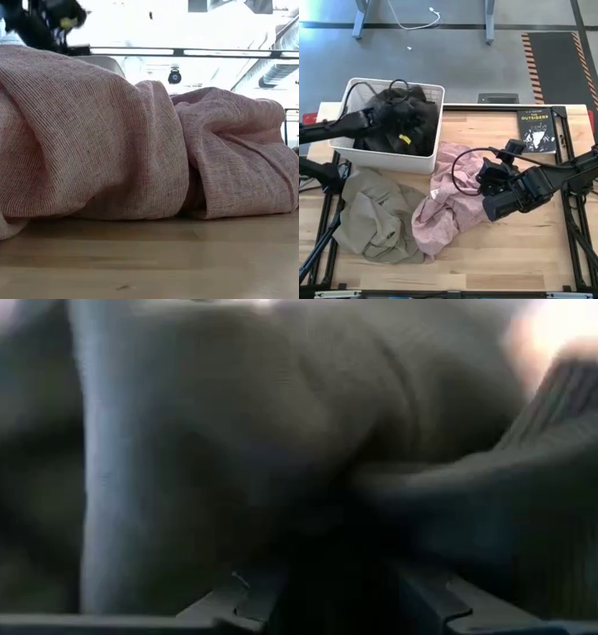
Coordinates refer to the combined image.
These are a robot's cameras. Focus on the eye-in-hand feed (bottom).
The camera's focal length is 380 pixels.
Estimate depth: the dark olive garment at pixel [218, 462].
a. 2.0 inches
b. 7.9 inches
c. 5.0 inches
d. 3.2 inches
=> d. 3.2 inches
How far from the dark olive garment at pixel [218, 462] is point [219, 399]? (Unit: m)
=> 0.013 meters
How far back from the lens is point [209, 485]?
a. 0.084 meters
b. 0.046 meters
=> a. 0.084 meters
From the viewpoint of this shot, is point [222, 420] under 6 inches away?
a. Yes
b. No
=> a. Yes
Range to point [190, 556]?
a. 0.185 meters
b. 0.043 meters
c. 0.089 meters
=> c. 0.089 meters
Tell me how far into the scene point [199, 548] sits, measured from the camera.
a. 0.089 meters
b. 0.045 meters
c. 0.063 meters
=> a. 0.089 meters
